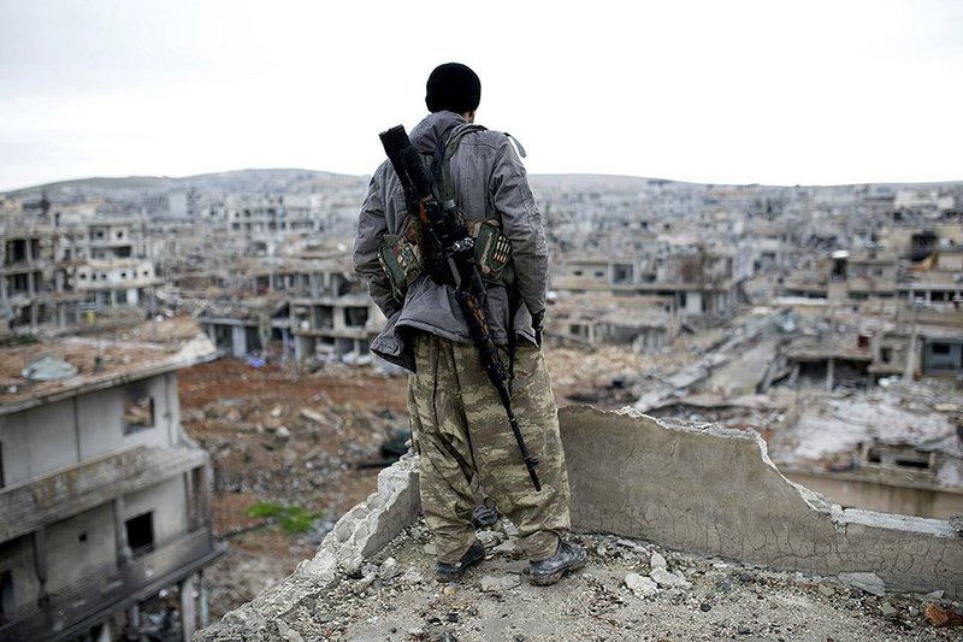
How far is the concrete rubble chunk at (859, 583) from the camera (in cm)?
370.7
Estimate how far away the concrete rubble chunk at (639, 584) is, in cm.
374.4
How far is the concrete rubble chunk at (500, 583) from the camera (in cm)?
376.4
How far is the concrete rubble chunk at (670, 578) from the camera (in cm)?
381.4
